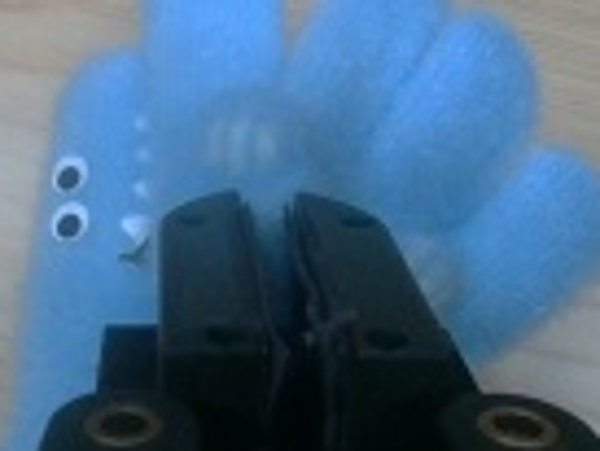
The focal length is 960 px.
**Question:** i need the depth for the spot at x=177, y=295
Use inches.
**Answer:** 3.4

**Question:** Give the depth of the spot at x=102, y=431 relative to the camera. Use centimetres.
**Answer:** 7.2

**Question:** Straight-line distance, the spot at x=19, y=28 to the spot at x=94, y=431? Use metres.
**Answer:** 0.142

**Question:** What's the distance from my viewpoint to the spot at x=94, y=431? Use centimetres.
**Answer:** 7.1

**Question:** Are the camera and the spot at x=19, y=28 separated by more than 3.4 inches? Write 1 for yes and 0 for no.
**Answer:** 1

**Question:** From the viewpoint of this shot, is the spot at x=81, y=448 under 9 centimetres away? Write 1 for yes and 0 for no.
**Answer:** 1

